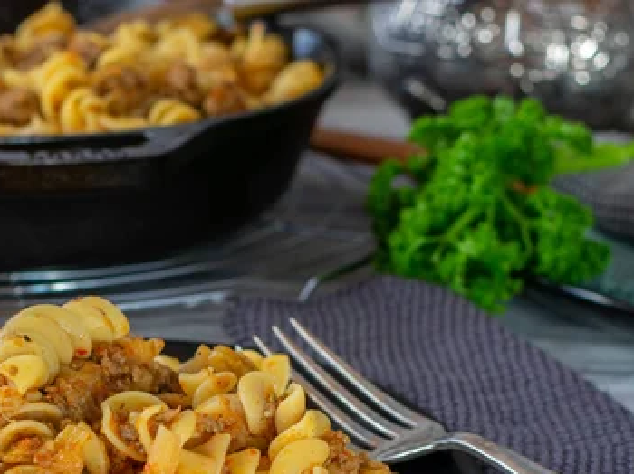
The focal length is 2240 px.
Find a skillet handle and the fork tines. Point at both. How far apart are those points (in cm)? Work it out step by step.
Skillet handle: pixel (48, 160), depth ≈ 76.6 cm
Fork tines: pixel (346, 391), depth ≈ 70.7 cm
Gap in the image plane ≈ 12.6 cm
Depth gap = 76.6 − 70.7 = 5.9 cm
Distance = √(gap in the image plane² + depth gap²) = √(12.6² + 5.9²) = 13.9 cm
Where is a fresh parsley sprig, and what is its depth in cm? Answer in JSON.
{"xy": [495, 198], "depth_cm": 83.7}
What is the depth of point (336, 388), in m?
0.707
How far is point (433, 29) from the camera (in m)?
1.049
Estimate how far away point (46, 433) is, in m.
0.613
